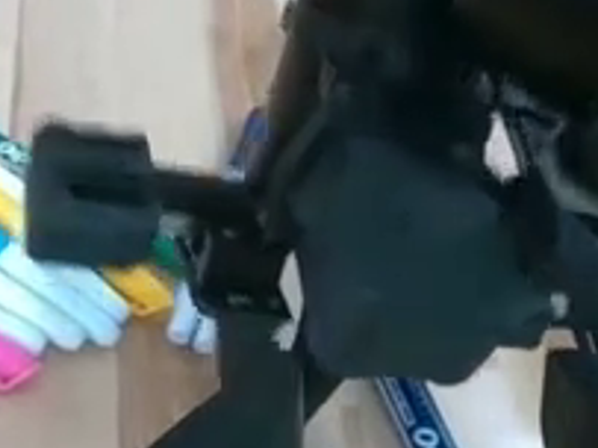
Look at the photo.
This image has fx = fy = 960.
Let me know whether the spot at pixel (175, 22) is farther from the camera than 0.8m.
No
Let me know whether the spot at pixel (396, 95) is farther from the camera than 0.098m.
Yes
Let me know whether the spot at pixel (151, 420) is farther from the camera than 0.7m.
No
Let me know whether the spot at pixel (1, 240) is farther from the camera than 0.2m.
Yes
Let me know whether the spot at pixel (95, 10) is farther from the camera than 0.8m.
No
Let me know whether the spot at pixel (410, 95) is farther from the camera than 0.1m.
Yes
